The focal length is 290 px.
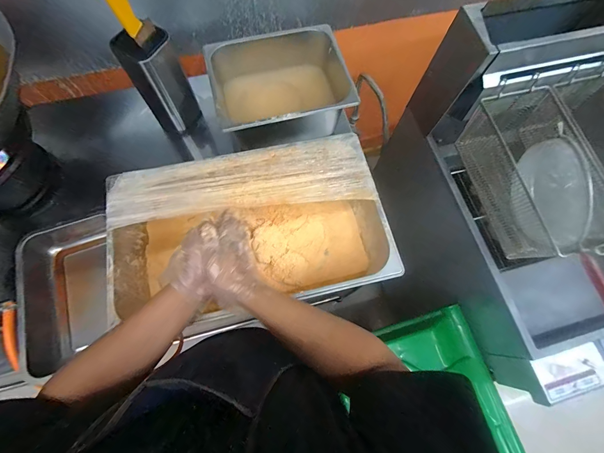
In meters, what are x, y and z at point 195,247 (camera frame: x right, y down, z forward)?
(-0.165, 0.032, 0.452)

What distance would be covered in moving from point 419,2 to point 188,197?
905mm

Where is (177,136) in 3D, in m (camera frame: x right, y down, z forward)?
(-0.340, -0.247, 0.803)

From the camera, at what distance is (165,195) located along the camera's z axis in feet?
1.876

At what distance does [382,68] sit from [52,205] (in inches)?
42.03

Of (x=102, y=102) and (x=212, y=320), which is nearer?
(x=212, y=320)

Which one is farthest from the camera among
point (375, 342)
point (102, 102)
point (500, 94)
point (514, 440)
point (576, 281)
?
point (102, 102)

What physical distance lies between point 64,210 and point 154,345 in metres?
0.559

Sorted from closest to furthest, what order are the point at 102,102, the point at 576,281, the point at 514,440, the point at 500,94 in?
1. the point at 500,94
2. the point at 514,440
3. the point at 576,281
4. the point at 102,102

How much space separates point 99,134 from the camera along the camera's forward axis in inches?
38.03

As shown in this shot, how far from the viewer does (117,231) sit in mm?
559

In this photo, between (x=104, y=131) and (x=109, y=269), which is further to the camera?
(x=104, y=131)

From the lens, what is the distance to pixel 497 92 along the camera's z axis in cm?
58.9

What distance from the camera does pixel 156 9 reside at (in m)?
0.784

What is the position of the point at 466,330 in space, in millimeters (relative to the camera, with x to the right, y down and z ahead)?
(431, 273, 769)

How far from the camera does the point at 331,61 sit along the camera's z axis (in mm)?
757

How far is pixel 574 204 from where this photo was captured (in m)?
0.486

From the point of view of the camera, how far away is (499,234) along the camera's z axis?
836 mm

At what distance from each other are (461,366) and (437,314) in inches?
5.23

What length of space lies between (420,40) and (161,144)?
1013mm

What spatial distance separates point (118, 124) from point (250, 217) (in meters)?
0.697

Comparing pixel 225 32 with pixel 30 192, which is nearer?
pixel 30 192

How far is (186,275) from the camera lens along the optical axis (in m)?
0.435
